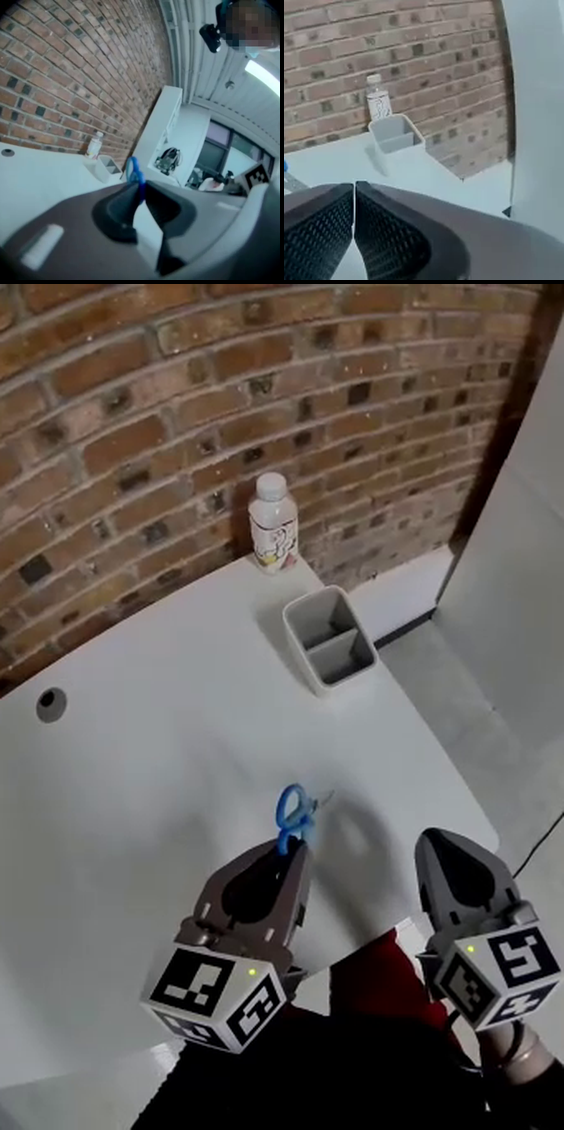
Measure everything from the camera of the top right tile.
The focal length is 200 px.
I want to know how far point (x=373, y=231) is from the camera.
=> about 97 millimetres
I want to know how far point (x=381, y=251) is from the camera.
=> about 93 millimetres
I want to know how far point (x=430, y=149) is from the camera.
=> about 822 millimetres
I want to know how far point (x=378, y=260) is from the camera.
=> about 96 millimetres
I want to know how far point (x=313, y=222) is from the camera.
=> about 74 millimetres
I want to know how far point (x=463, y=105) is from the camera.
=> about 831 millimetres
